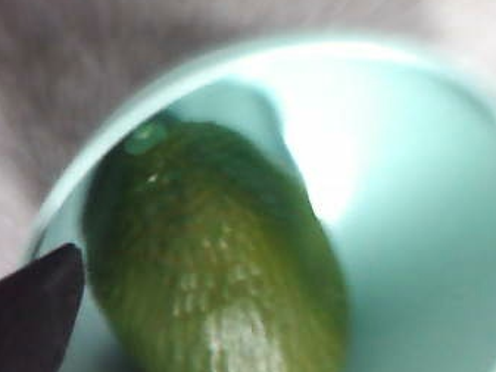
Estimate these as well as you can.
Measured left/right from the fingertips, the avocado @ (215, 280) sits twenty-five millimetres left.
The gripper's remaining advance to be level with the avocado @ (215, 280) is eleven millimetres.
To line up with the bowl @ (434, 177), the gripper must shift right.
In the tool frame, the up-or-down offset from the tool line to the avocado @ (215, 280) is thirteen millimetres down.
Moving straight along its axis, the tool tip reaches the level of the bowl @ (434, 177) after fifty-eight millimetres.
